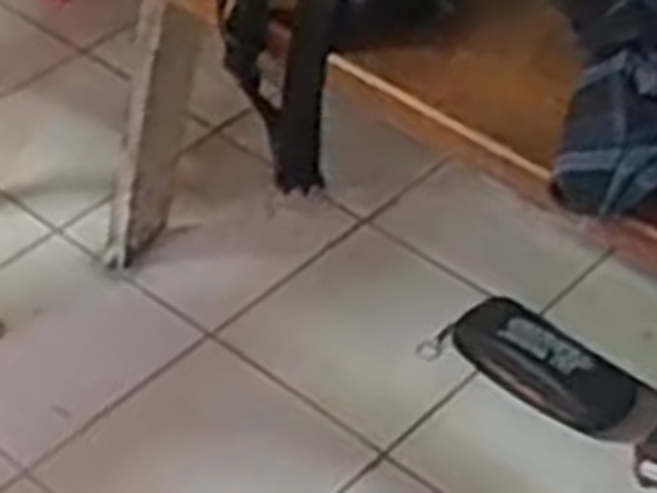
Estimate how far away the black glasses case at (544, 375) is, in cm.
123.8
